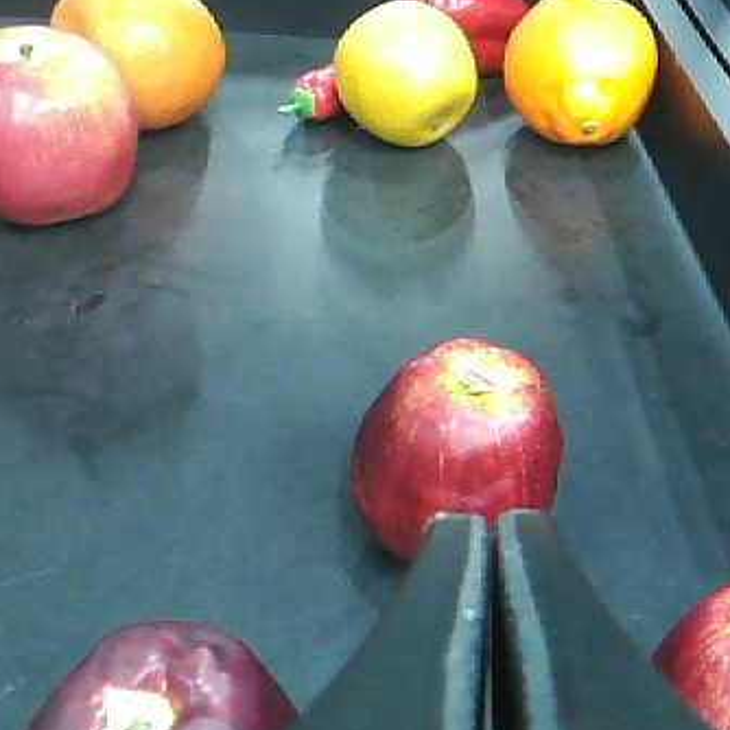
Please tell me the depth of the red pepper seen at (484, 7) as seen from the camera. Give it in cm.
I'd estimate 72.5 centimetres.
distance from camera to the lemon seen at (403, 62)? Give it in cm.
61.5 centimetres from the camera.
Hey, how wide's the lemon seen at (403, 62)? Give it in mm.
Roughly 84 millimetres.
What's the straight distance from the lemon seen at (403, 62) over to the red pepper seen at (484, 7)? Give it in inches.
My estimate is 5.3 inches.
